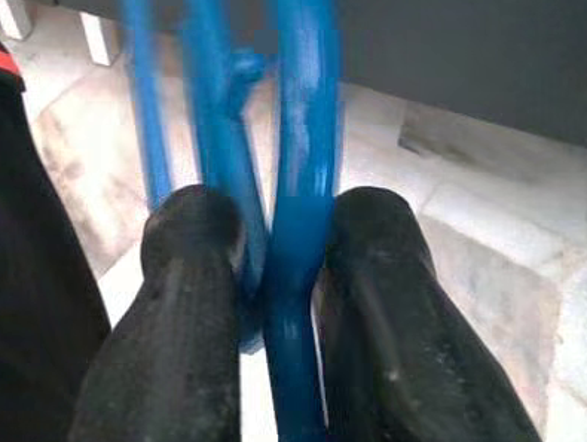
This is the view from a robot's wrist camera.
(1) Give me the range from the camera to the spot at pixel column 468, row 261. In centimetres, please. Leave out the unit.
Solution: 85.9
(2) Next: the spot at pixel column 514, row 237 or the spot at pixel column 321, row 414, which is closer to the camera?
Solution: spot at pixel column 321, row 414
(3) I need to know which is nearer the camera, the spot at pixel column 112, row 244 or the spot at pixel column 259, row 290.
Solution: spot at pixel column 259, row 290
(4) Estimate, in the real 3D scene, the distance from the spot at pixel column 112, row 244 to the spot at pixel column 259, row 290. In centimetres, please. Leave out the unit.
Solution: 79.4
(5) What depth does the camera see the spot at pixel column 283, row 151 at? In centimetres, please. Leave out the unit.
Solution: 8.2
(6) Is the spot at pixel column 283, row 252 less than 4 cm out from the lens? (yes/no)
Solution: no
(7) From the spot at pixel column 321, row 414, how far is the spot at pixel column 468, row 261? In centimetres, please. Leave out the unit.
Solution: 80.7
